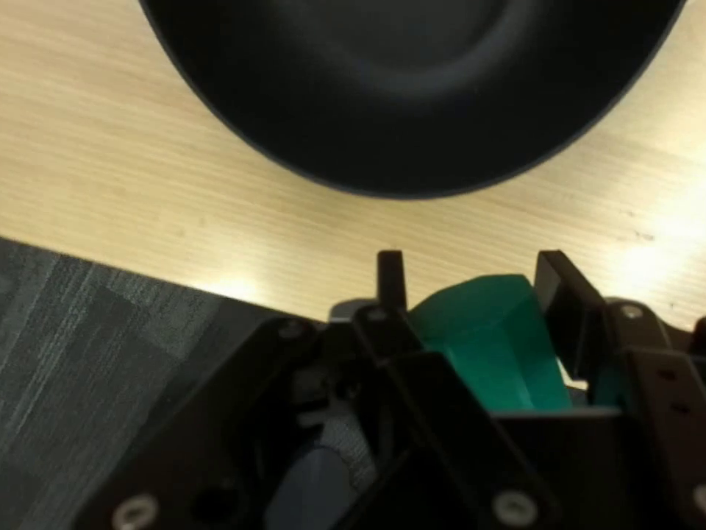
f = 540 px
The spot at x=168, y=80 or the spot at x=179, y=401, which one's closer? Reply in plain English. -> In the comparison between the spot at x=179, y=401 and the spot at x=168, y=80, the closer to the camera is the spot at x=168, y=80.
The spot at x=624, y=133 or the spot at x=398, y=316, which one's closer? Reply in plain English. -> In the comparison between the spot at x=398, y=316 and the spot at x=624, y=133, the closer to the camera is the spot at x=398, y=316.
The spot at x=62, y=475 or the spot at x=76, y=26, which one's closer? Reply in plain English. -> In the comparison between the spot at x=76, y=26 and the spot at x=62, y=475, the closer to the camera is the spot at x=76, y=26.
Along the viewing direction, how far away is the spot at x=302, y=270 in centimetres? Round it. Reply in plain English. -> In this image, the depth of the spot at x=302, y=270 is roughly 26cm.
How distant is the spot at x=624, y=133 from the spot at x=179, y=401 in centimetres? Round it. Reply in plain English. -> The distance of the spot at x=179, y=401 from the spot at x=624, y=133 is about 129cm.
